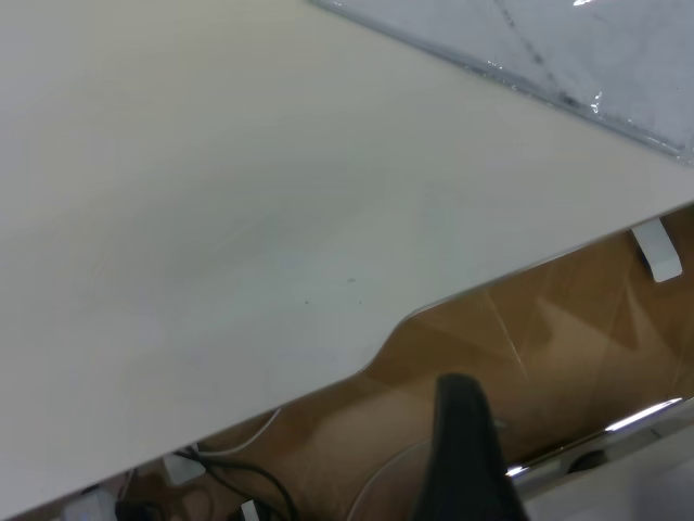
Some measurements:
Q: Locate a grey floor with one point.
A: I can't see the grey floor here.
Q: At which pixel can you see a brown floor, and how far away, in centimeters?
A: (521, 335), 133.8 centimeters
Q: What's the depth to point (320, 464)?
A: The camera is 124.0 centimeters from point (320, 464).
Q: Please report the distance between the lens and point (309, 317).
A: That's 45.1 centimeters.
